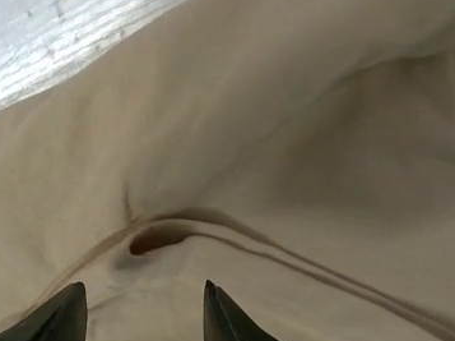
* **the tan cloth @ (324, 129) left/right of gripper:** Right.
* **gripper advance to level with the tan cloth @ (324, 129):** 47 mm.
